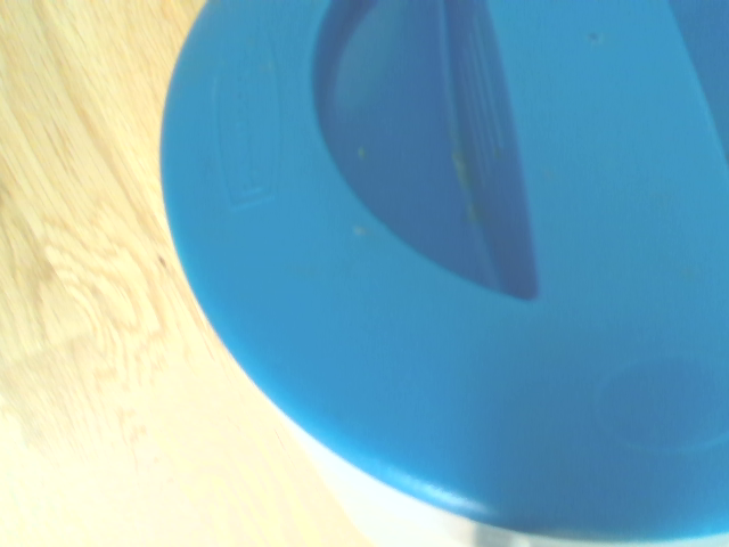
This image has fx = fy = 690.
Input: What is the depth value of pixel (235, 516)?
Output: 37 cm
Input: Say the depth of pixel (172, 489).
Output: 36 cm
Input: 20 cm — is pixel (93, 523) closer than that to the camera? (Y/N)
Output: N
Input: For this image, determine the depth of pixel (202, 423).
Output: 35 cm
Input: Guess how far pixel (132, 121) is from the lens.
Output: 31 cm
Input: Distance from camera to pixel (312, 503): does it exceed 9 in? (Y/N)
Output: Y
